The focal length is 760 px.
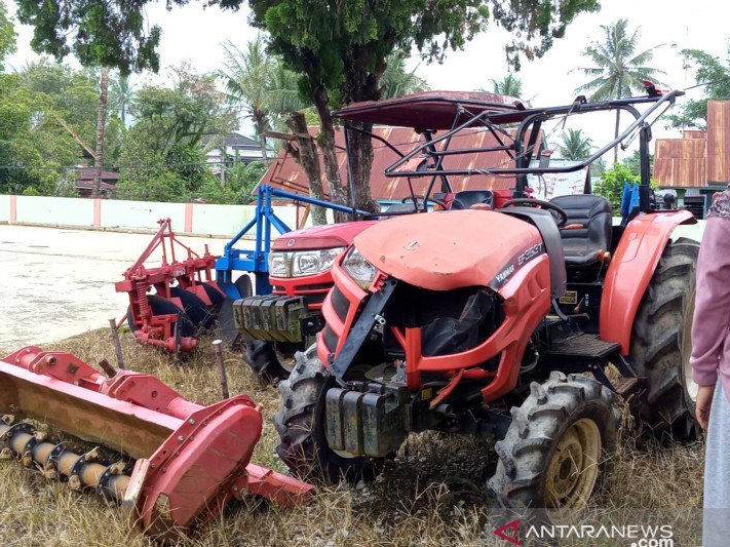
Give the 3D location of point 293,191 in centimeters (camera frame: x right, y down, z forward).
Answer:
(-119, -136, 1258)

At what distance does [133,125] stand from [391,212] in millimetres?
33838

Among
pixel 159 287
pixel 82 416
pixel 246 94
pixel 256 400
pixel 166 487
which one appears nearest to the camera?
pixel 166 487

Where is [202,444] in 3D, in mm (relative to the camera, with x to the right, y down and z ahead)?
(-647, 684, 3035)

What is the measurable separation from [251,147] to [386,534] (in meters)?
64.2

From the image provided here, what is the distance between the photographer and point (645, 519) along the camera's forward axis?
3.33m

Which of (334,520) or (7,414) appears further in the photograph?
(7,414)

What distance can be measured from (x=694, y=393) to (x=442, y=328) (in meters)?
2.20

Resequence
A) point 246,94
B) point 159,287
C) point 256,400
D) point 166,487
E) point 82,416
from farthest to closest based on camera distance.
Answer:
point 246,94
point 159,287
point 256,400
point 82,416
point 166,487

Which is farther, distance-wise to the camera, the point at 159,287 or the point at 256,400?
the point at 159,287

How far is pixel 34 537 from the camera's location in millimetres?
3302

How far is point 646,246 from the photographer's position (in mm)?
4107

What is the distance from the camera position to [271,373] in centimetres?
586

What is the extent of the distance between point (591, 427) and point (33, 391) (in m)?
2.94

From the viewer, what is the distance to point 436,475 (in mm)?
3861

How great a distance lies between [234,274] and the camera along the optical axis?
41.9 ft

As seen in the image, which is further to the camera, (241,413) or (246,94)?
(246,94)

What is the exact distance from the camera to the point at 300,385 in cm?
350

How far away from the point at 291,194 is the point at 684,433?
3671mm

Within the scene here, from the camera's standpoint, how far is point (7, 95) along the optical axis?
118 ft

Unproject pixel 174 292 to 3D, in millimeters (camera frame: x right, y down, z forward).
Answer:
(-1719, 176, 6846)

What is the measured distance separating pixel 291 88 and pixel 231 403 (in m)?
30.3

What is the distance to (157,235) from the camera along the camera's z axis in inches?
272
